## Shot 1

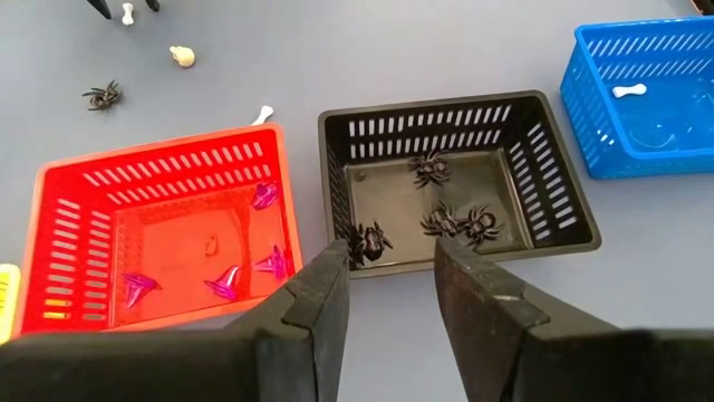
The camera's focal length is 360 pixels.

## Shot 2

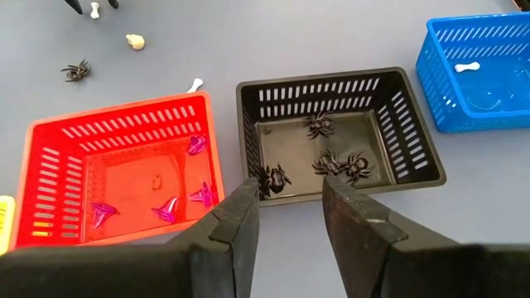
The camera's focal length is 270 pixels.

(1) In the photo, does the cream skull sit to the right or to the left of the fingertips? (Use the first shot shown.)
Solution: Left
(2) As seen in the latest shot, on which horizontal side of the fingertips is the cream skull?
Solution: Left
